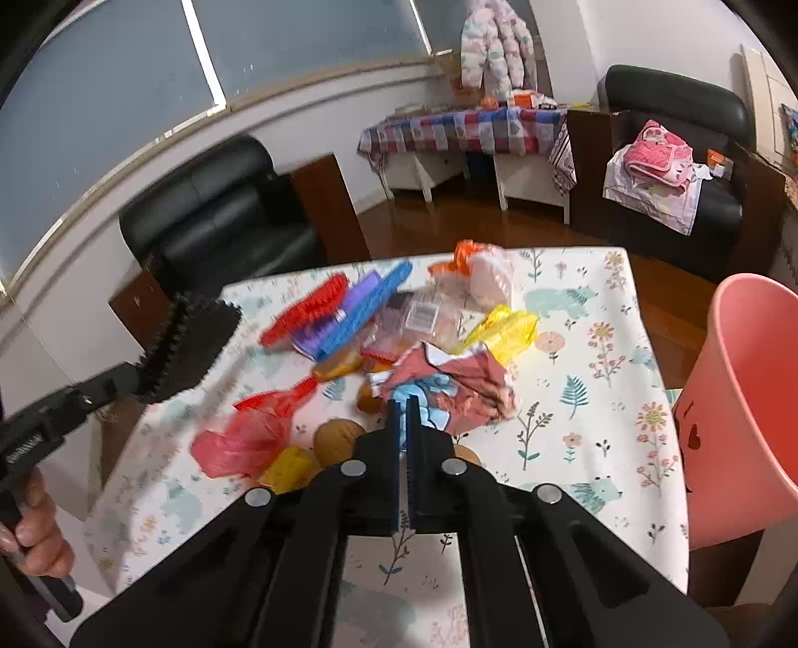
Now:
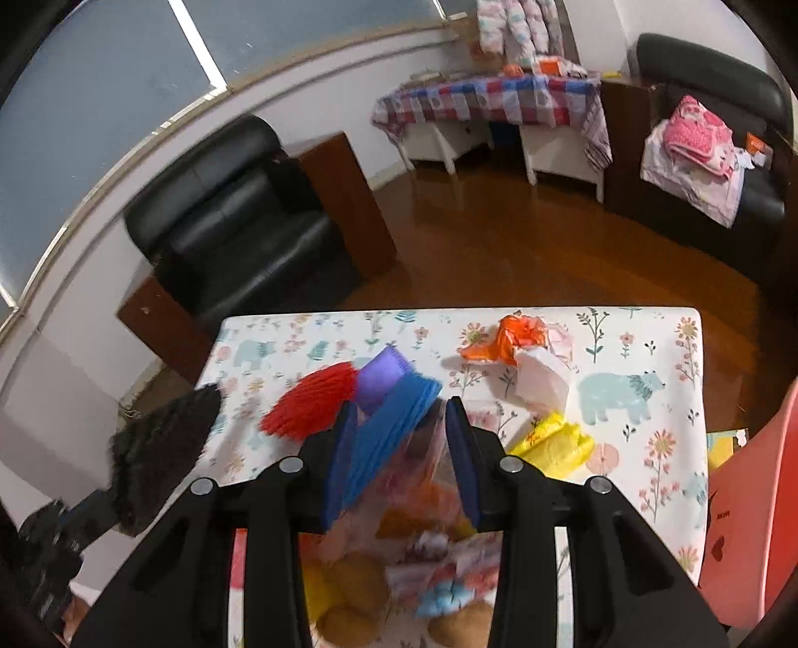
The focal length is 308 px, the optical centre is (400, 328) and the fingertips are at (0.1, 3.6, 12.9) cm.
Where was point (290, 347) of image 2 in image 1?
[286, 297]
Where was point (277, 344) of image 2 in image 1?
[274, 297]
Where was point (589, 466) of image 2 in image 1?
[538, 346]
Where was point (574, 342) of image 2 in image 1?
[517, 268]
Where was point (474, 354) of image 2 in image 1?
[436, 266]
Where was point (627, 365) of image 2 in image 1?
[563, 283]
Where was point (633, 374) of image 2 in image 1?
[569, 288]
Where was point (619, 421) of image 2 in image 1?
[560, 317]
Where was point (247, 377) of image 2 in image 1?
[245, 324]
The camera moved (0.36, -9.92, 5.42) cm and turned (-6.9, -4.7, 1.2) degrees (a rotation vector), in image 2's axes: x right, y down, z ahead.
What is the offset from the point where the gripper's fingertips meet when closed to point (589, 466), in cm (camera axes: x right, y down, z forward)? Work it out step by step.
In image 1: (538, 346)
Lens distortion: too large to triangulate
Depth by eye: about 15.0 cm
Right of the camera: about 11.7 cm
Down from the camera: about 8.5 cm
From the fingertips = (right, down, depth) - fingertips = (11.7, 8.5, 15.0) - (0.1, 3.6, 12.9) = (11.6, 4.9, 2.1) cm
Between the fingers? no
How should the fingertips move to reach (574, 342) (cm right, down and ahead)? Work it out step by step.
In image 1: (517, 268)
Lens distortion: large, but it mostly cancels out here
Corrected for the turn = (517, 268) rotated by (6.9, 4.7, -1.2) degrees = (550, 222)
Parallax in y = 222 - 342 = -120 px
Pixels from centre = 222 - 328 = -106 px
Depth = (focal length * move down - pixels from centre * move ahead) / parallax = (308 * (-9.92) - (-106) * 5.42) / (-120) = (-3055.36 - (-574.52)) / (-120) = -2480.84 / (-120) = 20.7 cm
Right of the camera: about 13.3 cm
Down from the camera: about 1.0 cm
From the fingertips = (right, down, depth) - fingertips = (13.3, 1.0, 20.7) - (0.1, 3.6, 12.9) = (13.2, -2.6, 7.8) cm
Between the fingers? no
